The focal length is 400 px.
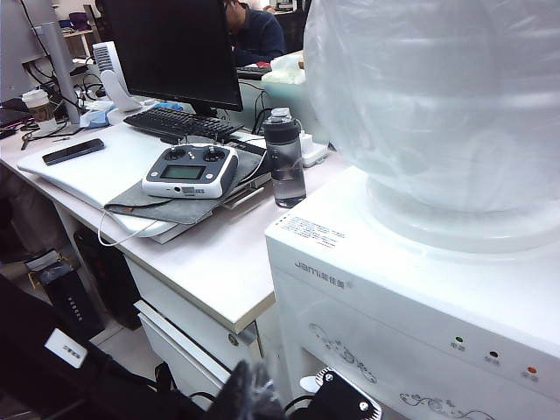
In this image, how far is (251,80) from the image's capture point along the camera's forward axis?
48.54 inches

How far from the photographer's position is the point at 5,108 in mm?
1792

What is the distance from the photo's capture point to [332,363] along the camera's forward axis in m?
0.427

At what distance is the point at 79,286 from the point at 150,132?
2.212ft

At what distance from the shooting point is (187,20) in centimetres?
99.0

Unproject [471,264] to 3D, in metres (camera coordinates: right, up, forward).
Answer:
(0.152, -0.046, 0.326)

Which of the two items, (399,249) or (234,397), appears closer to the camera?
(234,397)

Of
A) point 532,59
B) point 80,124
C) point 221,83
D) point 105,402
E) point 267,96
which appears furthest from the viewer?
point 80,124

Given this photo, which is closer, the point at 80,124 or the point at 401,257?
the point at 401,257

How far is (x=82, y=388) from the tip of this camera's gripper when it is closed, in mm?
216

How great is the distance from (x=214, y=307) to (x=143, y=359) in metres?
1.006

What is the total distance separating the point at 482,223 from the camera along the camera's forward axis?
334 mm

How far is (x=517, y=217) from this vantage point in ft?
1.086

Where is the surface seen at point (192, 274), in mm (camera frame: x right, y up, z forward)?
(-161, -115, 696)

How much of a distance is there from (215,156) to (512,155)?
64.4 centimetres

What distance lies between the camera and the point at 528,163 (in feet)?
0.883

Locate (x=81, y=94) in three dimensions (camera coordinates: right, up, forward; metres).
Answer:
(-0.928, 0.520, 1.827)

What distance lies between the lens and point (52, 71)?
1570mm

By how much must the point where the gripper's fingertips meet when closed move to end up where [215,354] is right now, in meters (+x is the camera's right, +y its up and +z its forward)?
(-0.122, -0.239, 0.658)

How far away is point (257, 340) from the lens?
0.635m

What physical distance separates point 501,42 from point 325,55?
0.135 m

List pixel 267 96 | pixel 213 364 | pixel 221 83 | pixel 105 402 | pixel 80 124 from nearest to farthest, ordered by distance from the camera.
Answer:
1. pixel 105 402
2. pixel 213 364
3. pixel 221 83
4. pixel 267 96
5. pixel 80 124

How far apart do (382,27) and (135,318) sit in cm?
156.3

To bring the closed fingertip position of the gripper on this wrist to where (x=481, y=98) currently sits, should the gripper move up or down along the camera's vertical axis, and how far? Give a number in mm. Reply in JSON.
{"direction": "up", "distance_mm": 105}

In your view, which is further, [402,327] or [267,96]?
[267,96]

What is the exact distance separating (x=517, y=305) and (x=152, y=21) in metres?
1.121

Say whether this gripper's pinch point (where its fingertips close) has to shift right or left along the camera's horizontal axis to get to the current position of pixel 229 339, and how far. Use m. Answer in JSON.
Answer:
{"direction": "left", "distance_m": 0.082}
